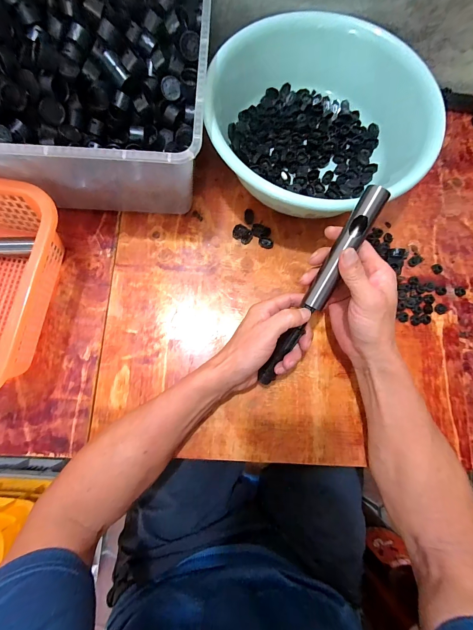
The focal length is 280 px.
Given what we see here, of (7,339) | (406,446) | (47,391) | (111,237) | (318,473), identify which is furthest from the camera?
(318,473)

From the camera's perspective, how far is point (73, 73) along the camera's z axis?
31.6 centimetres

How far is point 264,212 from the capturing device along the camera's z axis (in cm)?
41.8

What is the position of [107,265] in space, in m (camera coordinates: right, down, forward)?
(-0.188, -0.073, 0.397)

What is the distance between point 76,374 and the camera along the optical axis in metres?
0.366

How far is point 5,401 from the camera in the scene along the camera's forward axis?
35.2cm

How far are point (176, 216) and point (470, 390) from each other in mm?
484

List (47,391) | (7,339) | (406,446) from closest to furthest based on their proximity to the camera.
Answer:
1. (7,339)
2. (406,446)
3. (47,391)

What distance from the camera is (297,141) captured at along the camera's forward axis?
1.430ft

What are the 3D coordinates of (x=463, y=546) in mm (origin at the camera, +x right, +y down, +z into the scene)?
(227, 231, 284)

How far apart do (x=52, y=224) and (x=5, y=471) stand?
2.394ft

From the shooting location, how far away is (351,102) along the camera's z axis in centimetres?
44.4

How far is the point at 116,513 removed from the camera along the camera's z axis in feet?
0.988

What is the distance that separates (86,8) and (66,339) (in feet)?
1.277

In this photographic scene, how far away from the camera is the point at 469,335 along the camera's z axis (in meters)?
0.406

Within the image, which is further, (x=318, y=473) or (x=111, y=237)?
(x=318, y=473)

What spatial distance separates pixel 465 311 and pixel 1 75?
2.153ft

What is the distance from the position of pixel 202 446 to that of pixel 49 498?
16.8 centimetres

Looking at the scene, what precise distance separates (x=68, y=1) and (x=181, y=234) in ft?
0.894

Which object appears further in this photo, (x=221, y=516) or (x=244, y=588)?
(x=221, y=516)

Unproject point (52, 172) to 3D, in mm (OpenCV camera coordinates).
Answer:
(-216, -168, 320)

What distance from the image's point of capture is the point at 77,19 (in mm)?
307

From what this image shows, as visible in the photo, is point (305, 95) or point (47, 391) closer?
point (47, 391)
